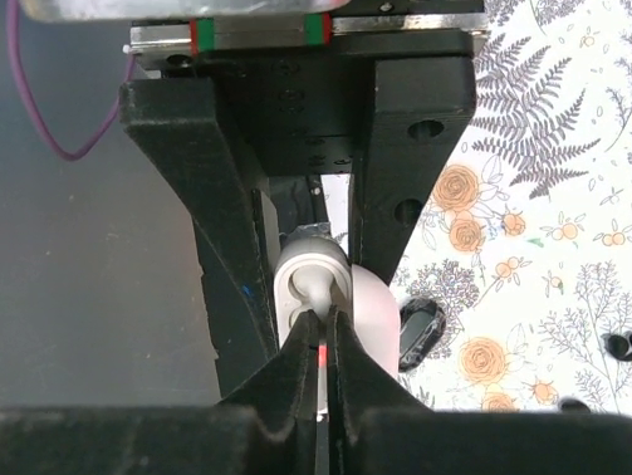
Is it the spot at pixel (251, 120) or the spot at pixel (613, 240) that's closer to the camera? Use a full sentence.
Answer:
Measured from the camera, the closer of the spot at pixel (251, 120) and the spot at pixel (613, 240) is the spot at pixel (251, 120).
Please report the distance between the lens and the spot at pixel (251, 397). Use a full sentence.
Answer:
The photo places the spot at pixel (251, 397) at a depth of 0.081 m.
Depth to the spot at pixel (420, 272), please. Use a full sentence.
Answer:
Looking through the camera, the spot at pixel (420, 272) is about 0.423 m away.
Give me the range from the camera to the spot at pixel (421, 331). Use a full sentence.
Answer:
From the viewpoint of this photo, the spot at pixel (421, 331) is 0.394 m away.
